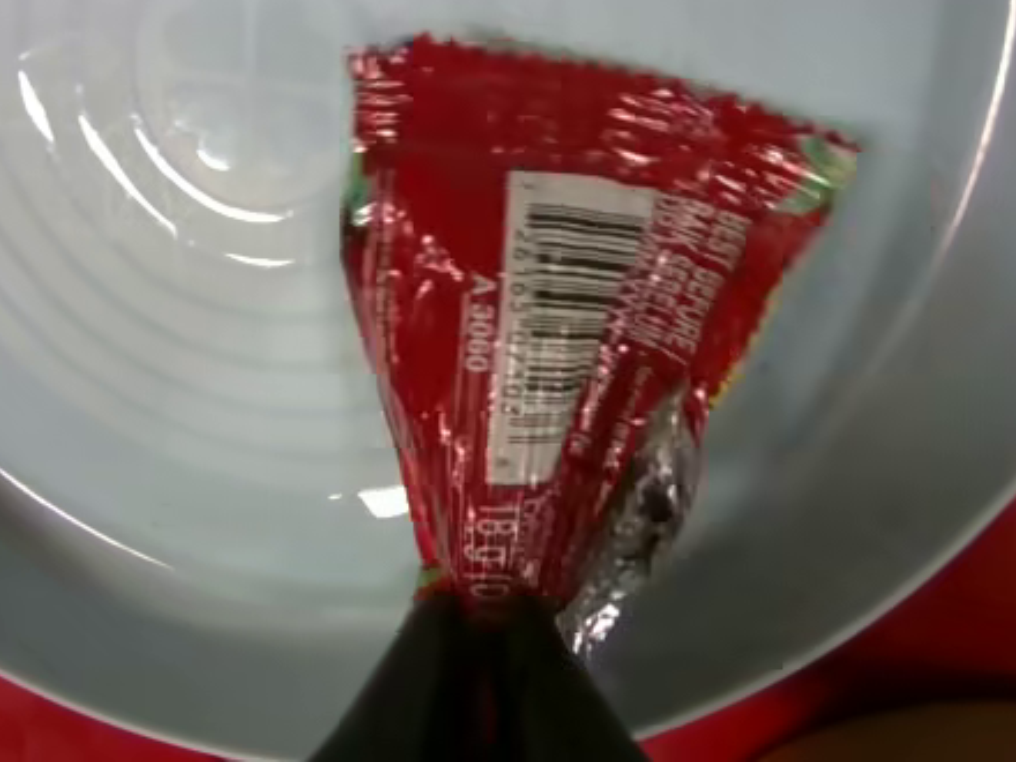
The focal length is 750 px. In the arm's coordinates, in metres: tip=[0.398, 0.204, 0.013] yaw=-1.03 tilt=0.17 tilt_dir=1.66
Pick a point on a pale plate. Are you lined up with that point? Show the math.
Pale plate: at (51, 393)
Going straight down, the gripper lands at: (495, 548)
Gap right in the image ≈ -0.068 m
Gap up in the image ≈ 0.020 m
Image right, in the arm's axes = (cos(yaw), sin(yaw)) = (cos(-1.03), sin(-1.03)) = (0.515, -0.857)
Image up, in the arm's axes = (-sin(yaw), cos(yaw)) = (0.857, 0.515)
Move = gap right * image right + gap up * image up = -0.068 * (0.515, -0.857) + 0.020 * (0.857, 0.515) = (-0.018, 0.069) m
Goal = tip + move = (0.398, 0.204) + (-0.018, 0.069) = (0.380, 0.273) m
Length of the move = sqrt((-0.018)^2 + 0.069^2) = 0.071 m
Lined up (within 0.02 m)? 0.071 >= 0.02, so no
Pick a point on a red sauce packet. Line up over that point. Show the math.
Red sauce packet: at (555, 326)
Going straight down, the gripper lands at: (495, 548)
Gap right in the image ≈ 0.008 m
Gap up in the image ≈ 0.038 m
Image right, in the arm's axes = (cos(yaw), sin(yaw)) = (cos(-1.03), sin(-1.03)) = (0.515, -0.857)
Image up, in the arm's axes = (-sin(yaw), cos(yaw)) = (0.857, 0.515)
Move = gap right * image right + gap up * image up = 0.008 * (0.515, -0.857) + 0.038 * (0.857, 0.515) = (0.037, 0.013) m
Goal = tip + move = (0.398, 0.204) + (0.037, 0.013) = (0.435, 0.217) m
Length of the move = sqrt(0.037^2 + 0.013^2) = 0.039 m
Lined up before moving (within 0.02 m)? 0.039 >= 0.02, so no
